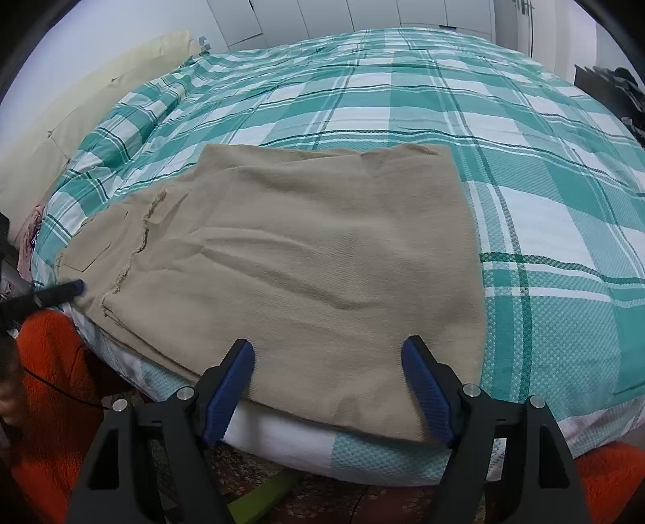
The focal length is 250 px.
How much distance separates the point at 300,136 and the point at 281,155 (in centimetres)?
7.6

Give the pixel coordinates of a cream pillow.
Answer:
(81,93)

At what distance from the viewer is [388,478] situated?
9.7cm

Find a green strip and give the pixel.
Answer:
(262,500)

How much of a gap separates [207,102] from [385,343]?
2.623 feet

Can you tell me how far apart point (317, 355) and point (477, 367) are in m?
0.08

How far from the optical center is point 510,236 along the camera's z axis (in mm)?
130

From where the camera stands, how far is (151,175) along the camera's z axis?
38.4 centimetres

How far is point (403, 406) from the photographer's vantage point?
9.2cm

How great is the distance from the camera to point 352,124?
0.859 ft

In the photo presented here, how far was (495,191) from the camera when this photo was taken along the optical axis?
0.512ft

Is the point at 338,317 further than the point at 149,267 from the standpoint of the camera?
No

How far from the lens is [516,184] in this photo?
15.8 centimetres

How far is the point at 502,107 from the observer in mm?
233

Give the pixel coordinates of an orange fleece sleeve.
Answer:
[57, 349]

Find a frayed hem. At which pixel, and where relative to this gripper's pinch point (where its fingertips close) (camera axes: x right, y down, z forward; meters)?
(141,242), offset (-0.200, -0.073, 0.085)

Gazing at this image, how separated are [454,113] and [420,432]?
1.124 feet

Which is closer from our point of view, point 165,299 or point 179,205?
point 165,299

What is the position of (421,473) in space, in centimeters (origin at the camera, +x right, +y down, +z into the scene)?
(5.0, 10.1, 9.0)

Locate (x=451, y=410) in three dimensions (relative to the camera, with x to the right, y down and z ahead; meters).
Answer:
(0.041, 0.043, 0.063)

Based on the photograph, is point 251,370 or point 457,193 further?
point 457,193
